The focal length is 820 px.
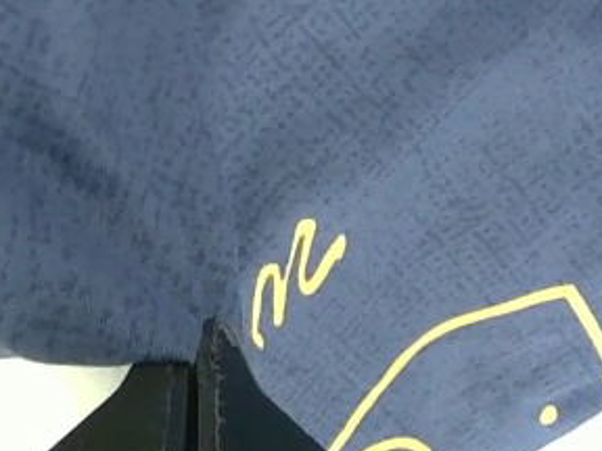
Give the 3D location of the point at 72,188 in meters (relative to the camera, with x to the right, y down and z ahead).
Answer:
(-0.039, -0.006, 0.136)

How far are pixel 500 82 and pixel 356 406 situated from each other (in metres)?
0.09

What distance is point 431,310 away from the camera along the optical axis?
22.2 cm

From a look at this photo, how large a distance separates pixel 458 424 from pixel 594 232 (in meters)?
0.07

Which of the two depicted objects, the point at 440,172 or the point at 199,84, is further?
the point at 440,172

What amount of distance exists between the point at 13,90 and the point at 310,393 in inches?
4.51

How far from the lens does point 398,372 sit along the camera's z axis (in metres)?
0.23

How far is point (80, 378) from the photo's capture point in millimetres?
202

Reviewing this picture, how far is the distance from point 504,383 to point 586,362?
2.9 cm

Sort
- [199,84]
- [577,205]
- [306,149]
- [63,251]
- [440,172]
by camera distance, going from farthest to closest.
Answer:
[577,205] > [440,172] > [306,149] > [199,84] > [63,251]

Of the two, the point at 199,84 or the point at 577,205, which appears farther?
the point at 577,205

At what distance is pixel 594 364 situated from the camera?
0.26m

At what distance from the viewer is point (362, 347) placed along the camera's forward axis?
0.708ft

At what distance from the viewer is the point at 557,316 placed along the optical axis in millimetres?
243

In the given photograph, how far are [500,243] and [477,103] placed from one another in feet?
0.13

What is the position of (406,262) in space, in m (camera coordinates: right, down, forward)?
(0.026, 0.009, 0.212)

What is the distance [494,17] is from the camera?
20.0 centimetres

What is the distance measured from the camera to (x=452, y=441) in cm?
25.1

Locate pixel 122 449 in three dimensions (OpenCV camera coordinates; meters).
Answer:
(-0.019, 0.024, 0.084)

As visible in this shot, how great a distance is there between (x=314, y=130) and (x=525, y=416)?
0.426 ft

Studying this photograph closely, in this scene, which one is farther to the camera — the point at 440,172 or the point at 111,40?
the point at 440,172

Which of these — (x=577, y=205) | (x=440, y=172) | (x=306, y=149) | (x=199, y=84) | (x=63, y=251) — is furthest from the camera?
(x=577, y=205)

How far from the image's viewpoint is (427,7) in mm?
189
